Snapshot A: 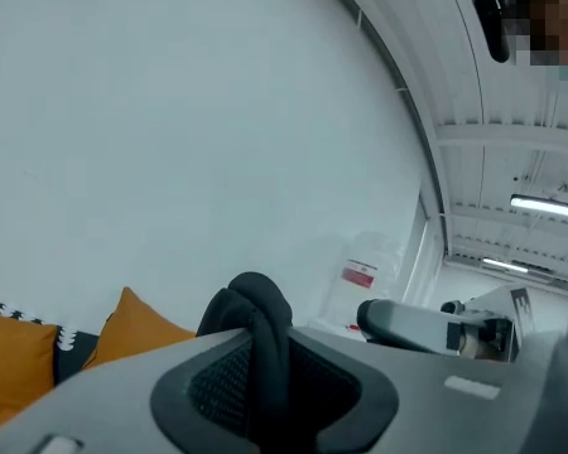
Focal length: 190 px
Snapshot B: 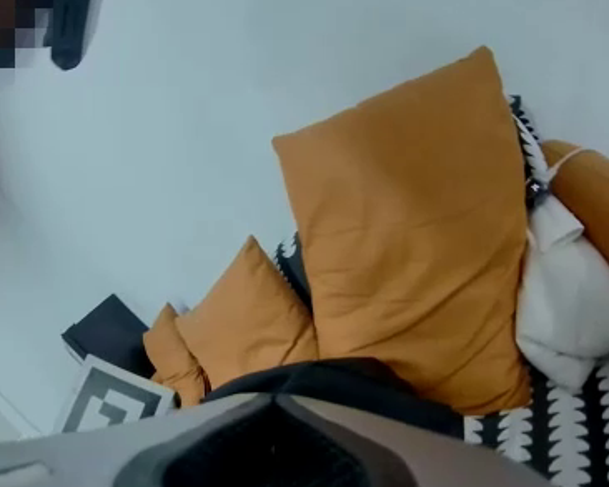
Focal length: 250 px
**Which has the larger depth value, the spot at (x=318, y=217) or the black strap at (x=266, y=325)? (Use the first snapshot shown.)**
That's the spot at (x=318, y=217).

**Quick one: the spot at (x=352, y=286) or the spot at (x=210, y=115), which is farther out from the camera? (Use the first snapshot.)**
I'd go with the spot at (x=352, y=286).

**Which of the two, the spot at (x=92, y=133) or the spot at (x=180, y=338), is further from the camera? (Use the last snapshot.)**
The spot at (x=180, y=338), by depth.

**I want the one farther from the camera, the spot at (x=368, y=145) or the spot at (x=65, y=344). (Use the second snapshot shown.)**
The spot at (x=65, y=344) sits farther back.

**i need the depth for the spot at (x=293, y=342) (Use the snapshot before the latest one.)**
It's 90 millimetres away.

